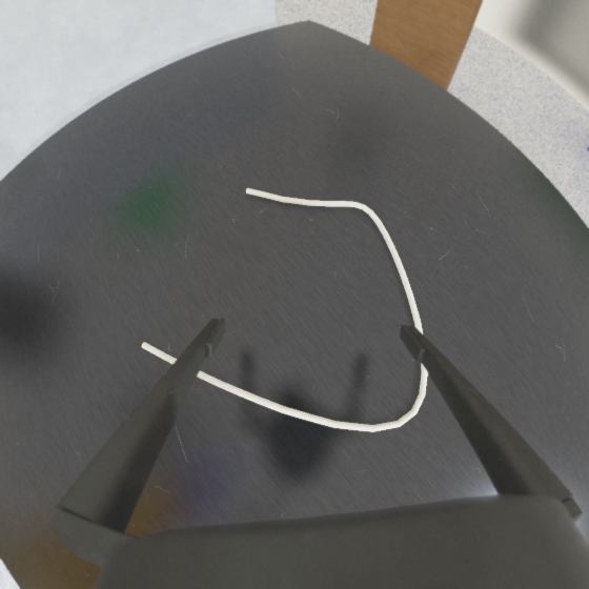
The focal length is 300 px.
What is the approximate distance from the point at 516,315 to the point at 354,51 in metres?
0.387

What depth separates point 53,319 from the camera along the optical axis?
7.27 inches

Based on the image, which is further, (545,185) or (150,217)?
(545,185)

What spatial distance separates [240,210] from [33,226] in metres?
0.224

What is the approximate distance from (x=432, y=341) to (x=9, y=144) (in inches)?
24.99

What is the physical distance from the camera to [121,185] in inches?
8.91

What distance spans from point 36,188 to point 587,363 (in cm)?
59.2

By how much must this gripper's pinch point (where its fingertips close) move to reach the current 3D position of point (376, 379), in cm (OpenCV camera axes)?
(4.1, 3.7, 3.7)

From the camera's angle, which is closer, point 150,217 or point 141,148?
point 150,217

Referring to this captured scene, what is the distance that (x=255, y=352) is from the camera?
0.594 ft

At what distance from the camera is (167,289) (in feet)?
0.636

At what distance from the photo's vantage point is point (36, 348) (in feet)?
0.578

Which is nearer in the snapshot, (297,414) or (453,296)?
(297,414)

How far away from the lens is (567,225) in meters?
0.223

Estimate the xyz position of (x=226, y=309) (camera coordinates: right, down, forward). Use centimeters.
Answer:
(-4.4, 1.0, 19.0)

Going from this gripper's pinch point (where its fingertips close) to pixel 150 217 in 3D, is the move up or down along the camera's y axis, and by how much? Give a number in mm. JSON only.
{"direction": "up", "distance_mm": 78}

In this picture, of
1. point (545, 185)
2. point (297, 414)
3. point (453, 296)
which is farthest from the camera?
point (545, 185)

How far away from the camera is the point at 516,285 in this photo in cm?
19.8

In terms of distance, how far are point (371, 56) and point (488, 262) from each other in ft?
1.059

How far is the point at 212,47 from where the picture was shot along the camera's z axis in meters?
0.317

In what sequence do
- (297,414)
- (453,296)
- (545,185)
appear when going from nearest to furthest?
(297,414) < (453,296) < (545,185)

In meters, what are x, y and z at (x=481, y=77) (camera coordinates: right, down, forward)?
(1.570, -1.826, 1.688)

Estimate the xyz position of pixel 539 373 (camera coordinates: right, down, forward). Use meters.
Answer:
(0.193, 0.063, 0.174)

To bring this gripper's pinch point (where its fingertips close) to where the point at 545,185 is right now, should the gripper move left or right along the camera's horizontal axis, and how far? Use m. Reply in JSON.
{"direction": "right", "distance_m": 0.278}

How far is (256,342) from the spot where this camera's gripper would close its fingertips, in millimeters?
57

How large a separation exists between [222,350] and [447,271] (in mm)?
168

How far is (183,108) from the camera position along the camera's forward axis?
262 mm
